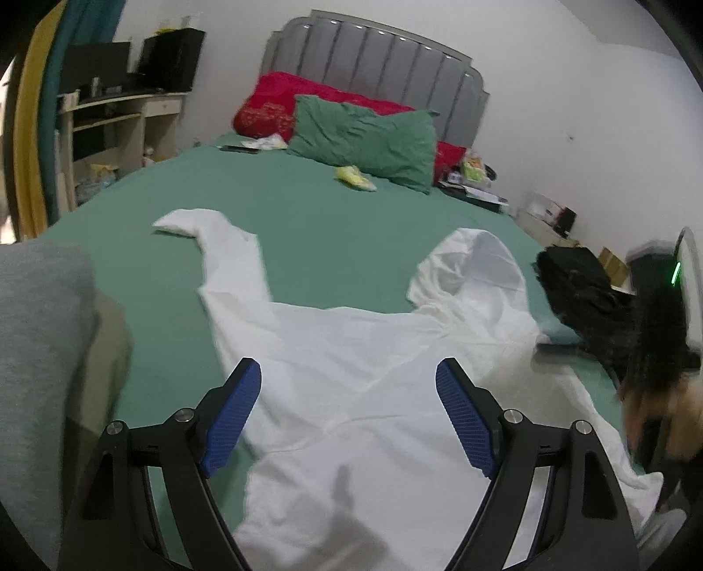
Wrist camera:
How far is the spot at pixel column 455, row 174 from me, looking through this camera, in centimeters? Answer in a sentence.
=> Measured from the camera, the spot at pixel column 455, row 174 is 116.8 cm away.
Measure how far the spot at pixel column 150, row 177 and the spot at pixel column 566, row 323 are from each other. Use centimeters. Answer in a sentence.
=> The distance from the spot at pixel column 150, row 177 to the spot at pixel column 566, row 323 is 105.0 cm.
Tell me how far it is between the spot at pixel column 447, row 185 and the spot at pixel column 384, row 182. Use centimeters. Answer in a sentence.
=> Taking depth into account, the spot at pixel column 447, row 185 and the spot at pixel column 384, row 182 are 38.0 cm apart.
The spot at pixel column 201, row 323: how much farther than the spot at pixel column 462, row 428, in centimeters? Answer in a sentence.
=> The spot at pixel column 201, row 323 sits deeper in the scene than the spot at pixel column 462, row 428, by 17.0 cm.
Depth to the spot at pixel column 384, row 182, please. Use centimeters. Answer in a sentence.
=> As far as I can tell, the spot at pixel column 384, row 182 is 92.7 cm from the camera.
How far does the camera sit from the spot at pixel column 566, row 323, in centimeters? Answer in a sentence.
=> From the lens, the spot at pixel column 566, row 323 is about 47.1 cm away.
